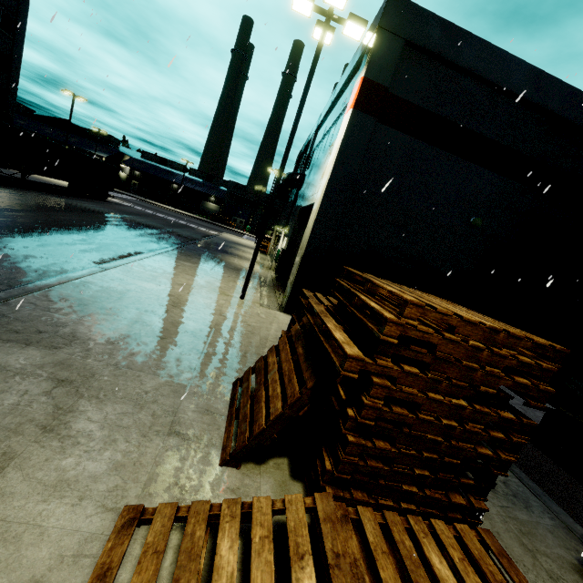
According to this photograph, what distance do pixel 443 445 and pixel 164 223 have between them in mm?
31764

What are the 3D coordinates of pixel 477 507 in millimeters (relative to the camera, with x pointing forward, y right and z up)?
(3256, 2081, -2416)

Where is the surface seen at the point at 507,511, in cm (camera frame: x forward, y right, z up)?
(448, 333, -338)

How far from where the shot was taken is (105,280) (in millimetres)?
8297

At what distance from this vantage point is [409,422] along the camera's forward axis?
9.68 feet

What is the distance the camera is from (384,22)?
30.3 feet

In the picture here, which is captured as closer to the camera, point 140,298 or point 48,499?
point 48,499

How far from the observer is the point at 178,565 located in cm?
224

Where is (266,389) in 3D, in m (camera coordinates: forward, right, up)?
(4.39, -0.38, -1.47)

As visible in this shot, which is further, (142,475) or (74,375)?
(74,375)

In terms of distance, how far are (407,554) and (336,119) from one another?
15.6 meters

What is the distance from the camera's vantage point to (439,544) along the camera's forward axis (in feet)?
10.2

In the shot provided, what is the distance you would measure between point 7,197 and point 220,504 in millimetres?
21874

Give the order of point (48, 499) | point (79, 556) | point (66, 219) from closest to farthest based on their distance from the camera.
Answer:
point (79, 556), point (48, 499), point (66, 219)

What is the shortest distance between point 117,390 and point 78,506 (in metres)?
1.77

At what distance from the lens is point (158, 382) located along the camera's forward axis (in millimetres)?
4703

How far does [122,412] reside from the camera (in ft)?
12.7

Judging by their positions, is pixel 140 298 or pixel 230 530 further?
pixel 140 298

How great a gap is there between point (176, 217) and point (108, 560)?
151 feet

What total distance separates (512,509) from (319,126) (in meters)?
20.1

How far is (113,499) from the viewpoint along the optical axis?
9.16ft

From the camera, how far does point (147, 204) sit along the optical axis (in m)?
49.6

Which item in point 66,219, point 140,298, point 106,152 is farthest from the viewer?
point 106,152
